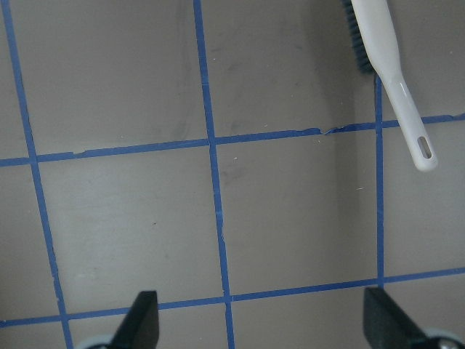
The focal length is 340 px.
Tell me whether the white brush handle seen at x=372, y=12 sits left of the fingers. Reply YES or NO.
NO
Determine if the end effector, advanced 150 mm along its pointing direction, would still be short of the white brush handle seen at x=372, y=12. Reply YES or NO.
YES
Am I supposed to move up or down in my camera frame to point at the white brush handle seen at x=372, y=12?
Direction: up.
